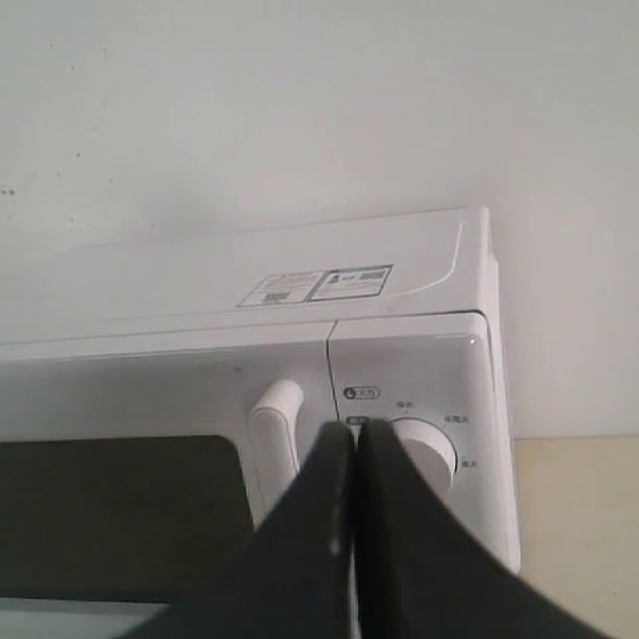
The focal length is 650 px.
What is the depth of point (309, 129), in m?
0.611
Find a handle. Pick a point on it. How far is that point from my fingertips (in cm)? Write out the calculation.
Where the fingertips would meet: pixel (356, 466), depth ≈ 12.0 cm
Handle: pixel (277, 427), depth ≈ 31.7 cm
Forward = object depth - fingertip depth = 31.7 - 12.0 = 19.7 cm
Right of the fingertips ≈ -3.9 cm
Down from the fingertips ≈ 3.4 cm
Total distance = √(forward² + right² + down²) = √(19.7² + (-3.9)² + 3.4²) = 20.4 cm
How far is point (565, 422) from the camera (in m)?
0.664
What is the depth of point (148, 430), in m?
0.377
